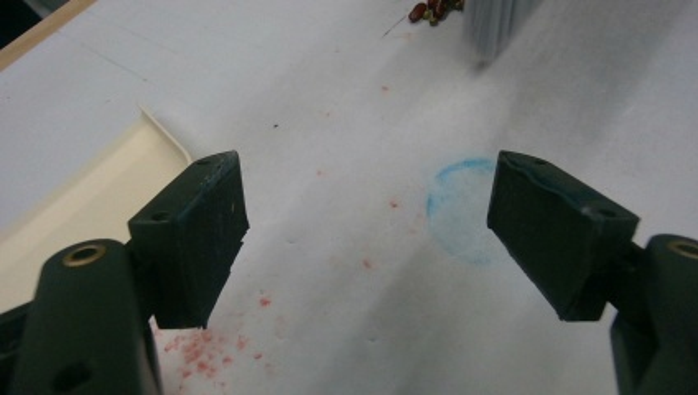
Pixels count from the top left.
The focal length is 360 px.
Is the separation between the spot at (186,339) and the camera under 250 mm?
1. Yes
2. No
1. Yes
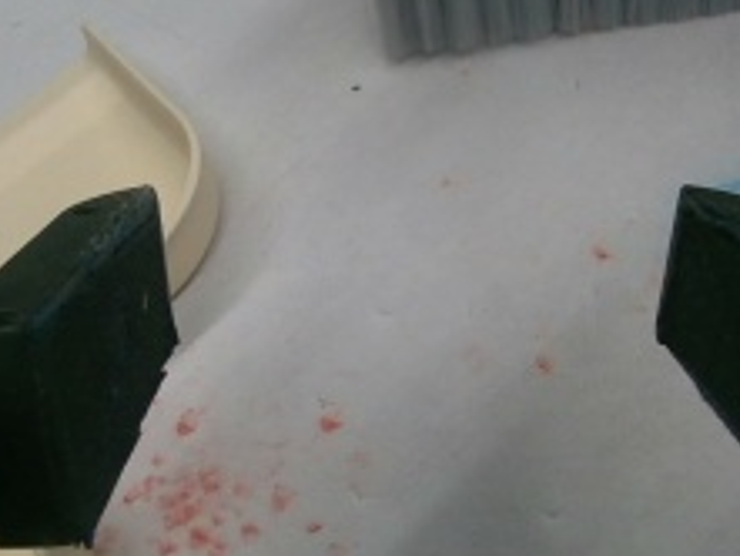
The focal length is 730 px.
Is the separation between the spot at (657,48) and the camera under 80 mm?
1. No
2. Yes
1. No
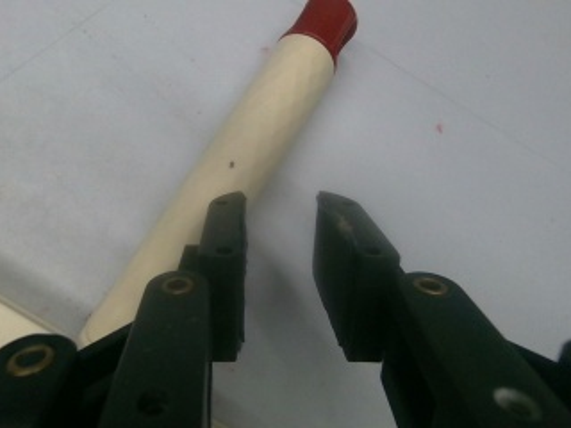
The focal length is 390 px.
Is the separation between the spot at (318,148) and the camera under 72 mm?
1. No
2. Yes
1. No
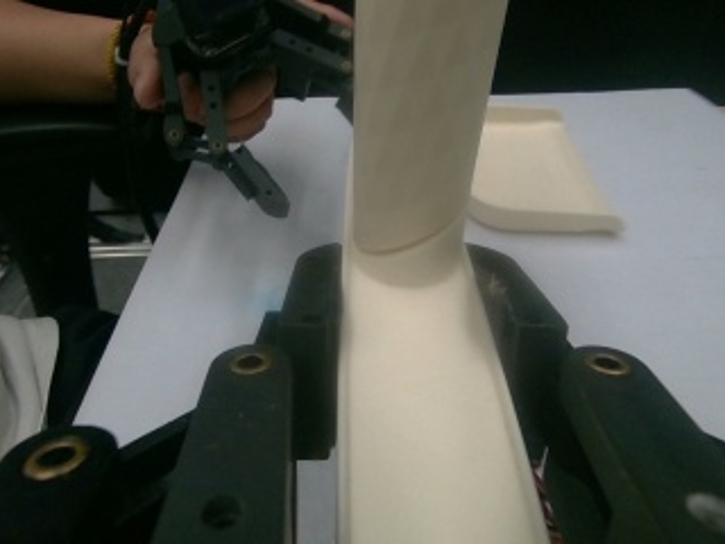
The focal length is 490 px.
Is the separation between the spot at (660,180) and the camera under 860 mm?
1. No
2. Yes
2. Yes
